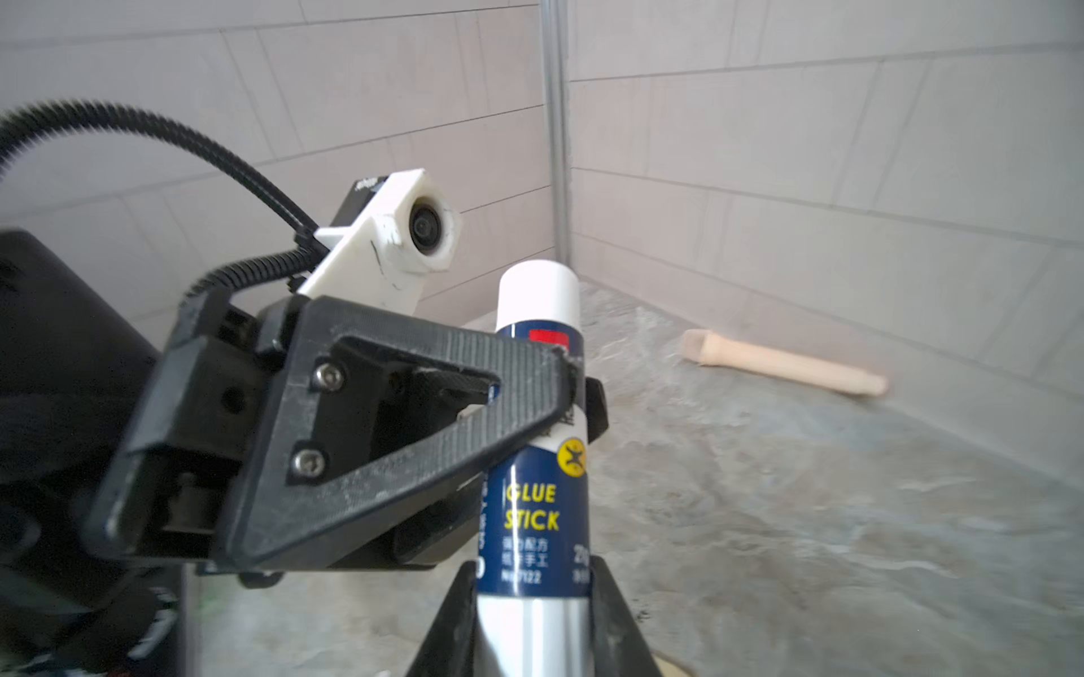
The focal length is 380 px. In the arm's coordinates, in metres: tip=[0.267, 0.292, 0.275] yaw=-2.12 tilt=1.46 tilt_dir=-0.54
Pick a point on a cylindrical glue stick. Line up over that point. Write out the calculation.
Cylindrical glue stick: pixel (537, 515)
Where the gripper would land: (518, 582)
Offset right in the picture ≈ 0.006 m
Offset up in the picture ≈ -0.002 m
Picture right, in the arm's axes = (cos(yaw), sin(yaw)) = (cos(-2.12), sin(-2.12)) = (-0.522, -0.853)
Picture up, in the arm's axes = (-sin(yaw), cos(yaw)) = (0.853, -0.522)
Move = offset right × picture right + offset up × picture up = 0.006 × (-0.522, -0.853) + (-0.002) × (0.853, -0.522) = (-0.005, -0.004) m
Target = tip + move = (0.267, 0.292) + (-0.005, -0.004) = (0.262, 0.288) m
Length of the move = √((-0.005)² + (-0.004)²) = 0.006 m
Lined up before the move (within 0.02 m)? 0.006 < 0.02, so yes
